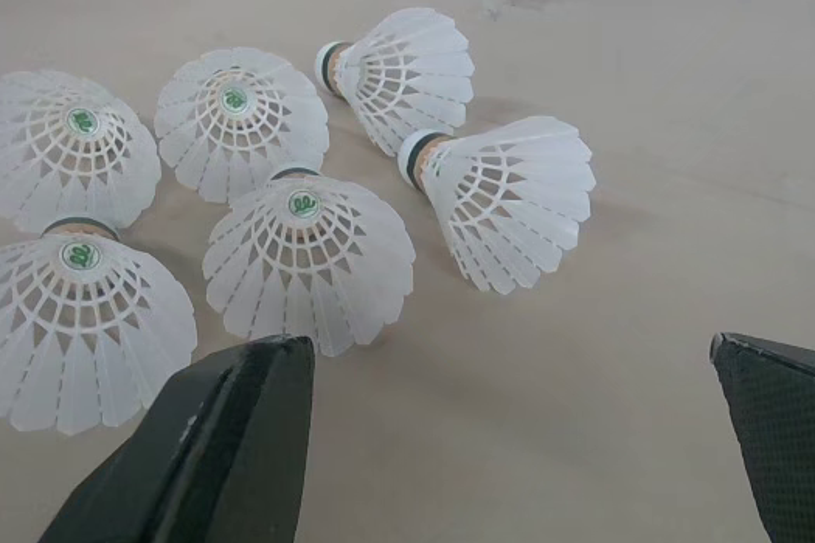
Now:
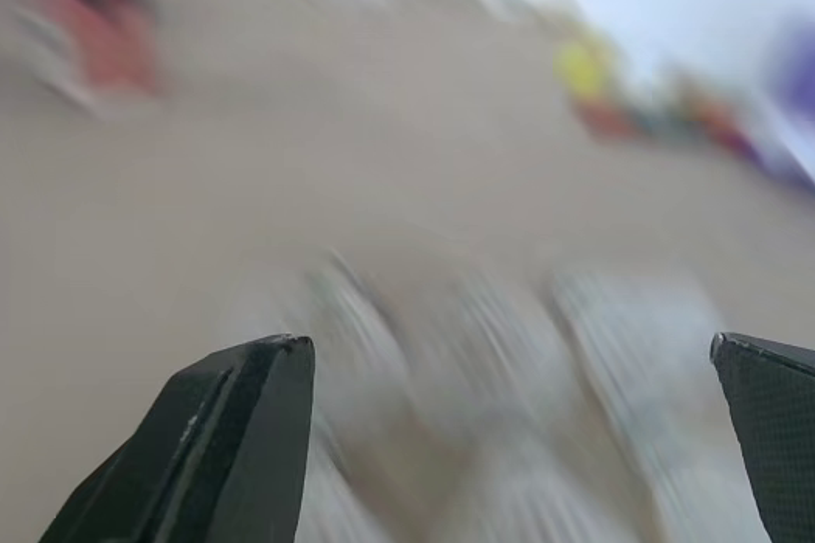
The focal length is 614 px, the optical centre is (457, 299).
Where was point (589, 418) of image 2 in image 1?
[373, 164]
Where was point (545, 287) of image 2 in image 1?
[323, 78]
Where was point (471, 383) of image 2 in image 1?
[257, 165]
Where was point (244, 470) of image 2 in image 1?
on the gripper
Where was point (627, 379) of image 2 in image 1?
[408, 129]
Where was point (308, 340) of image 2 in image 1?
on the gripper
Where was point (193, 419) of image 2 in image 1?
on the gripper
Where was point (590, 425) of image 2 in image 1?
[375, 170]
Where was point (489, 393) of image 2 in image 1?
[276, 168]
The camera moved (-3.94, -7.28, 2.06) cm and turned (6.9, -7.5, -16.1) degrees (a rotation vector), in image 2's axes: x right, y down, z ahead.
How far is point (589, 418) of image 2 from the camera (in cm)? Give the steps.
Match in image 1: (373, 164)
Lens distortion: small
Corrected for the turn = (373, 164) rotated by (-6.9, 7.5, 16.1) degrees = (483, 233)
Shift in y = 233 − 418 = -185 px
Pixels from centre = 233 − 299 = -66 px
Depth = (focal length × move down − pixels from centre × move ahead) ÷ shift = (614 × (-7.28) − (-66) × 2.06) ÷ (-185) = (-4469.92 − (-135.96)) ÷ (-185) = -4333.96 ÷ (-185) = 23.4 cm
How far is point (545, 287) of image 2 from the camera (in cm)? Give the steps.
Match in image 1: (323, 78)
Lens distortion: small
Corrected for the turn = (323, 78) rotated by (-6.9, 7.5, 16.1) degrees = (460, 144)
Shift in y = 144 − 287 = -143 px
Pixels from centre = 144 − 299 = -155 px
Depth = (focal length × move down − pixels from centre × move ahead) ÷ shift = (614 × (-7.28) − (-155) × 2.06) ÷ (-143) = (-4469.92 − (-319.3)) ÷ (-143) = -4150.62 ÷ (-143) = 29.0 cm
